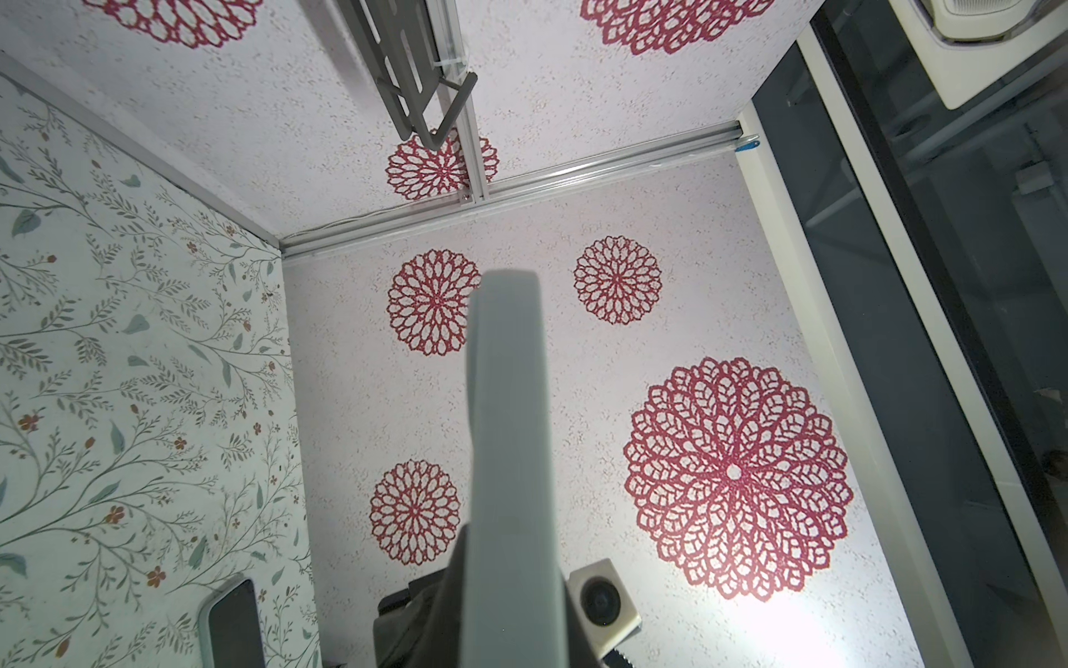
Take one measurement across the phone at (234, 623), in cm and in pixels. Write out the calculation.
Real span ≈ 7.1 cm
Edges: (199, 628), (258, 620)
Apparent span = √((258 - 199)² + (628 - 620)²) = 60 px
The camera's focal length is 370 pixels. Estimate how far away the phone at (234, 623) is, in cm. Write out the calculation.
Distance from the camera = focal length · real span / apparent span = 370 · 7.1 / 60 = 43.8 cm
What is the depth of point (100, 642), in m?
0.324
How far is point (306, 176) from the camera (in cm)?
63.5
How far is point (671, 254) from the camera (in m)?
0.739
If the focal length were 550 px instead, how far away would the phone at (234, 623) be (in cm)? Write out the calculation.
Distance from the camera = focal length · real span / apparent span = 550 · 7.1 / 60 = 65.1 cm
